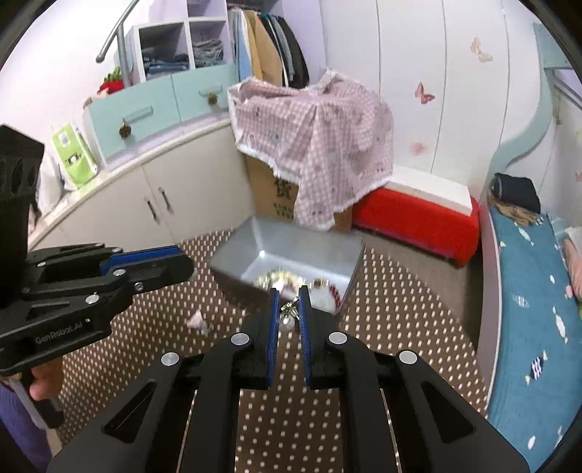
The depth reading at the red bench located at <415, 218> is 1.084 m.
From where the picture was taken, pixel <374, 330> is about 0.219 m away.
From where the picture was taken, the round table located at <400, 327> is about 0.216 m away.
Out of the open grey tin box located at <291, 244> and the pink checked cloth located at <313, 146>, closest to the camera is the open grey tin box.
